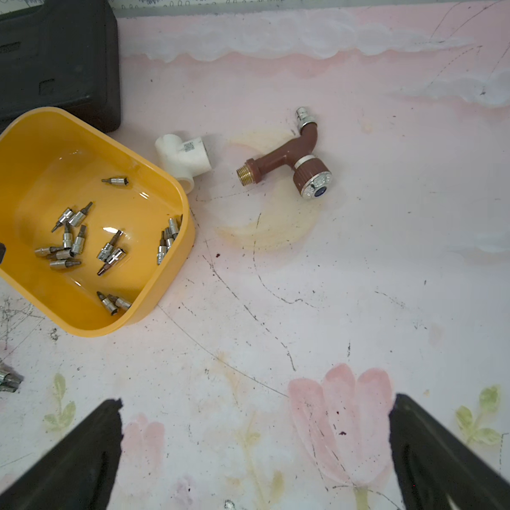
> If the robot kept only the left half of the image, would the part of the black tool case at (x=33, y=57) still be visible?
yes
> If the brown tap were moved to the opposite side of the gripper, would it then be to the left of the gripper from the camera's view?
yes
